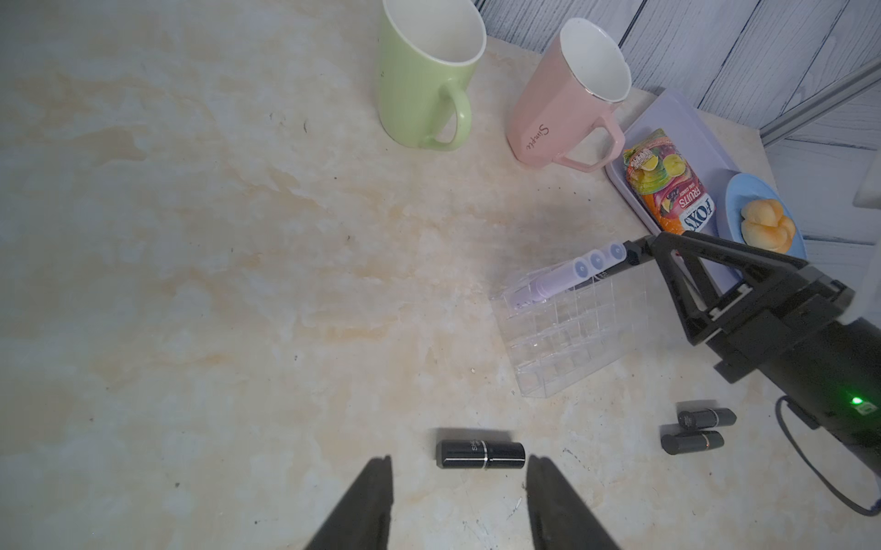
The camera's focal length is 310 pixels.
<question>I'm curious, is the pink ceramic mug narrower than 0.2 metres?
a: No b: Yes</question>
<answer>b</answer>
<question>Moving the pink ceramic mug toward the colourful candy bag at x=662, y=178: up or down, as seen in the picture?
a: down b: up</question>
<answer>a</answer>
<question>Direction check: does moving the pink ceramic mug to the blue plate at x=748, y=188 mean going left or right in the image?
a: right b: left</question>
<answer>a</answer>
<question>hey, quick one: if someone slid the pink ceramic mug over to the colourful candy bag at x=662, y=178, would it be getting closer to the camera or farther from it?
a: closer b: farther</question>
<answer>b</answer>
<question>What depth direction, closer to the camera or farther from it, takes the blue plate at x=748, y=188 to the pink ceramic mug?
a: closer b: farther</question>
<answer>a</answer>
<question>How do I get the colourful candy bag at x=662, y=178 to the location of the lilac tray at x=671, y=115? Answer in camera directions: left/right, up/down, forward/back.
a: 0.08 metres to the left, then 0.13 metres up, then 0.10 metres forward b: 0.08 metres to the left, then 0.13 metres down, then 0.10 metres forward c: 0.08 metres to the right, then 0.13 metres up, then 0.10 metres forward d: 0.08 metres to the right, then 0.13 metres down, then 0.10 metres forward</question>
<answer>c</answer>
